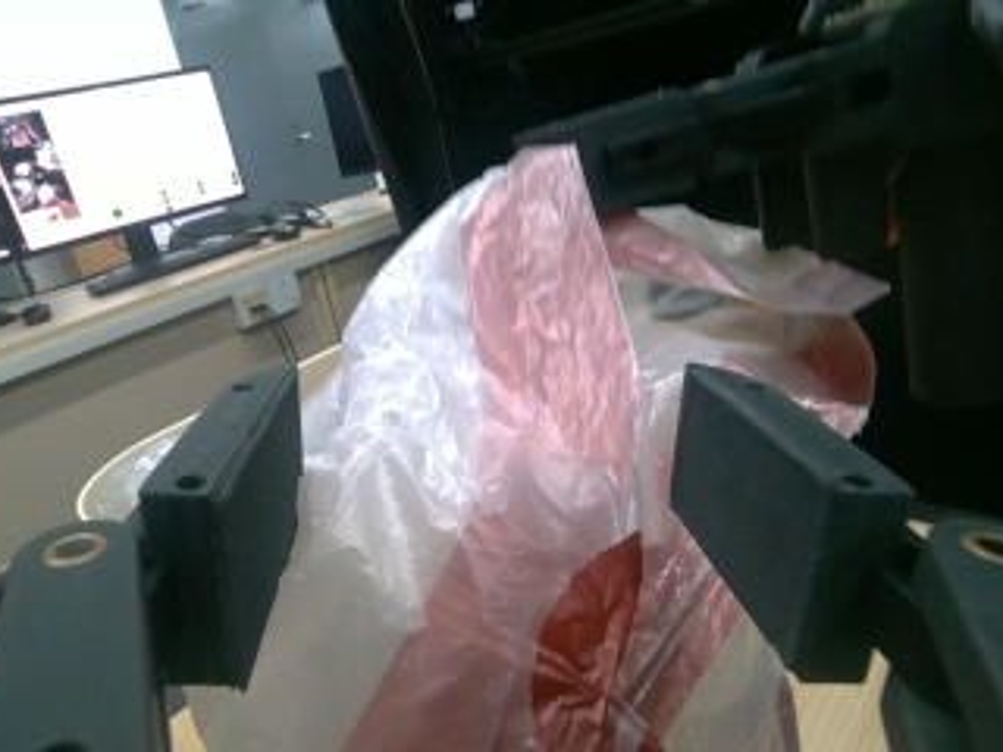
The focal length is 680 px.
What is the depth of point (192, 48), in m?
4.364
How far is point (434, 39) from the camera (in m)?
1.398
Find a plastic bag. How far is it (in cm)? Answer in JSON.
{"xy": [550, 343], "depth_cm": 14.0}
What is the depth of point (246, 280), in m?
1.567
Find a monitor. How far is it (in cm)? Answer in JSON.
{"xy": [108, 155], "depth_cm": 167.5}
